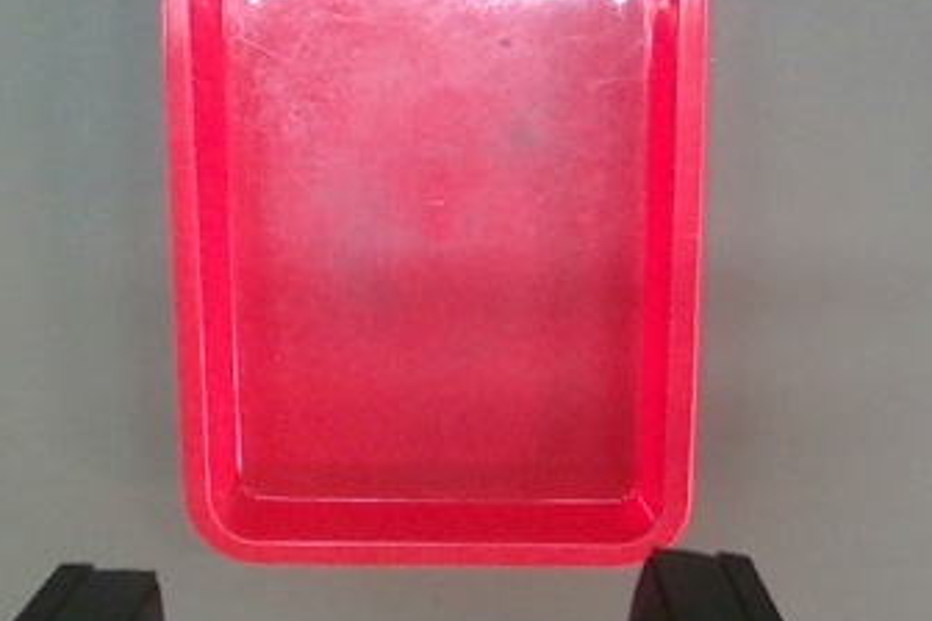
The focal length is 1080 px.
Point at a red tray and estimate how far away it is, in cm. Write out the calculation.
Location: (439, 112)
Endpoints: (176, 238), (700, 238)
Size in pixels = 700 - 176 = 524 px
Actual size ≈ 26.5 cm
Distance = focal length × actual size / size in pixels = 1080 × 26.5 / 524 = 54.6 cm
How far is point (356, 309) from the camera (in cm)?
57.6
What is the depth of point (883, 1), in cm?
54.5
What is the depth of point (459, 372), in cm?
58.0
